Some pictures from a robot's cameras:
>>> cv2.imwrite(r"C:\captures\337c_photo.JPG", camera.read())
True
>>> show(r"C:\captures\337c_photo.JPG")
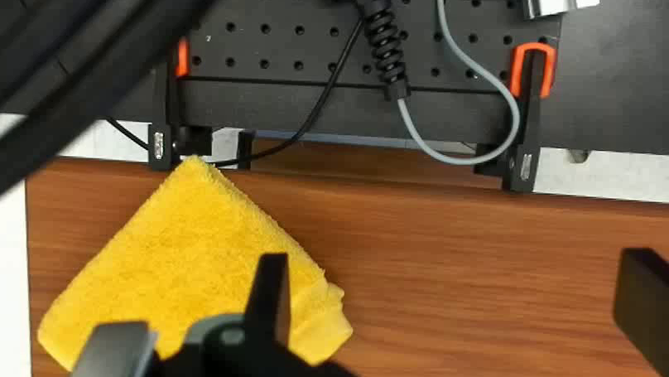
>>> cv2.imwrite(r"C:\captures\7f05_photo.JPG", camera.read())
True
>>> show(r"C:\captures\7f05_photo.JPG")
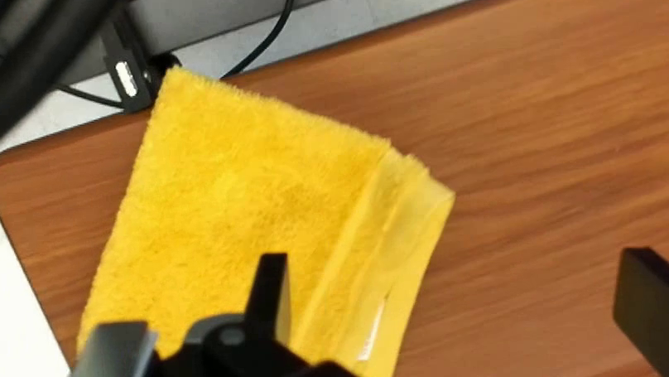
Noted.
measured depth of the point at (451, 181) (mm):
342
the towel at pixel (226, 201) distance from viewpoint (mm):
321
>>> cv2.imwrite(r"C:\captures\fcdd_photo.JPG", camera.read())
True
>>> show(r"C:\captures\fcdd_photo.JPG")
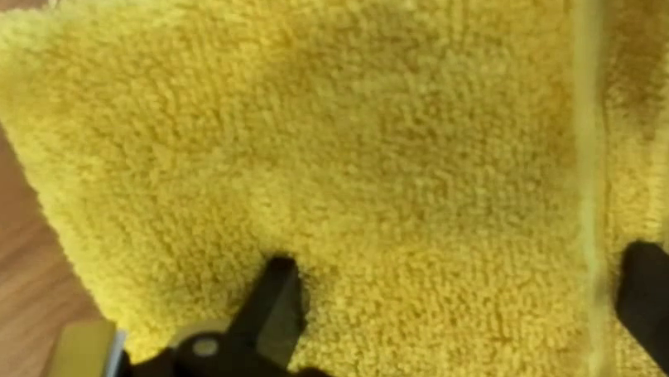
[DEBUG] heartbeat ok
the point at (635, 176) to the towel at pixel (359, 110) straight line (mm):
68
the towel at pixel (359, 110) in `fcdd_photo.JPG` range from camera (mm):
135
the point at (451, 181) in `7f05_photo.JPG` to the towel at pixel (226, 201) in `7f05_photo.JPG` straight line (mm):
125
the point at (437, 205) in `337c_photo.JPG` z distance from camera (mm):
421
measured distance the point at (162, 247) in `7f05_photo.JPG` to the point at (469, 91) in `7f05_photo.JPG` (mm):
186
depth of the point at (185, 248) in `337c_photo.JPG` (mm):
420
